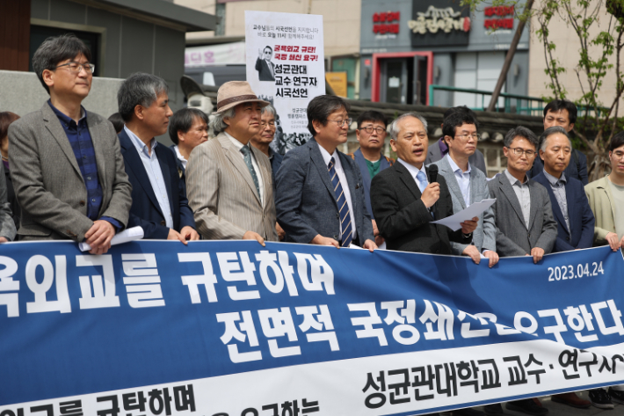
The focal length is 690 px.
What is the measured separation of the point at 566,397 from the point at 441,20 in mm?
19404

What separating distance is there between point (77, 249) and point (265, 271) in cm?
96

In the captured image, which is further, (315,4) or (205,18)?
(315,4)

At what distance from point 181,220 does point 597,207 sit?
3.36 metres

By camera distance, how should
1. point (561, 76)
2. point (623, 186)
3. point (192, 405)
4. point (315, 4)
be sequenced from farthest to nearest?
point (315, 4), point (561, 76), point (623, 186), point (192, 405)

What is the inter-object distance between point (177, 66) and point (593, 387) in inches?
333

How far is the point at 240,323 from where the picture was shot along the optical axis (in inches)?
136

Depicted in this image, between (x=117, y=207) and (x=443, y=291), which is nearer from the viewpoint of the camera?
(x=117, y=207)

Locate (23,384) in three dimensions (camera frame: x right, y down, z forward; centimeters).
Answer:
(-120, 73, 288)

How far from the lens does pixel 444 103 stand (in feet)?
64.2

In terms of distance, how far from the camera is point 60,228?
3.15 m

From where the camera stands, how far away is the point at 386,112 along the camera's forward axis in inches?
483

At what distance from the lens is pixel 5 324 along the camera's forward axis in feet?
9.70

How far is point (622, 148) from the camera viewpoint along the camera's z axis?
543 centimetres

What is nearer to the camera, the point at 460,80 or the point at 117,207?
the point at 117,207

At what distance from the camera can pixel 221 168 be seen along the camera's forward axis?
396 centimetres

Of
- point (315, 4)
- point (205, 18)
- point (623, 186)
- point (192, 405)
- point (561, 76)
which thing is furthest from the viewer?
point (315, 4)

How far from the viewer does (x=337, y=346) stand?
12.0ft

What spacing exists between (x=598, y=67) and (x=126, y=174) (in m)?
8.31

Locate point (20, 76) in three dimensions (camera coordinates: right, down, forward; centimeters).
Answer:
(-327, -148, 779)

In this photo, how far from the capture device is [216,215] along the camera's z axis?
13.0ft

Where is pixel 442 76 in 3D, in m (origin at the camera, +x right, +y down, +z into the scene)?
(4.34, -4.39, 23.11)

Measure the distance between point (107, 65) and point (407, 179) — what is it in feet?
23.3
